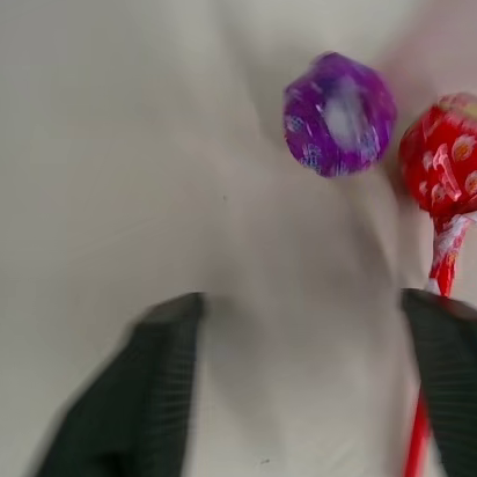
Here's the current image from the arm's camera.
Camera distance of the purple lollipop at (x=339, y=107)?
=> Maybe 0.09 m.
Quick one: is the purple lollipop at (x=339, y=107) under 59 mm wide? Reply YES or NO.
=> YES
